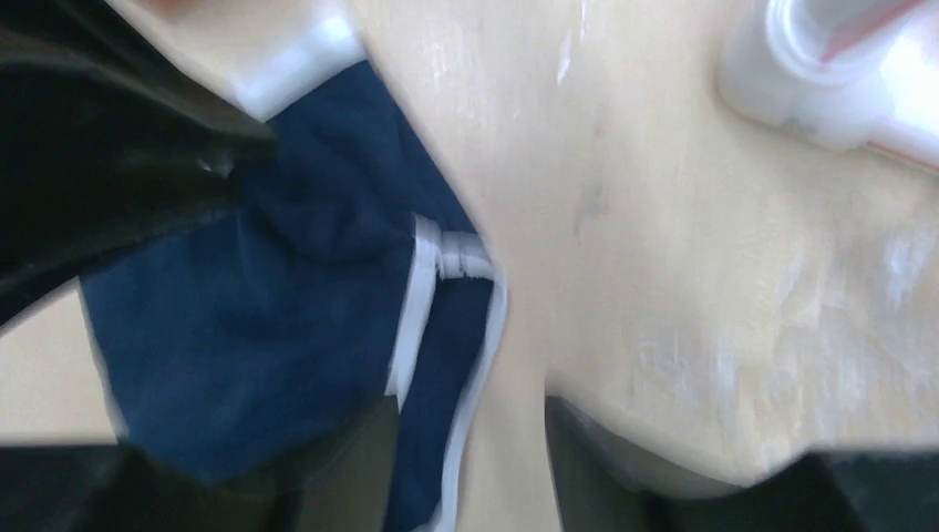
Prompt: how far are the fingertips from the navy cloth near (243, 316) in cm?
Response: That's about 10 cm.

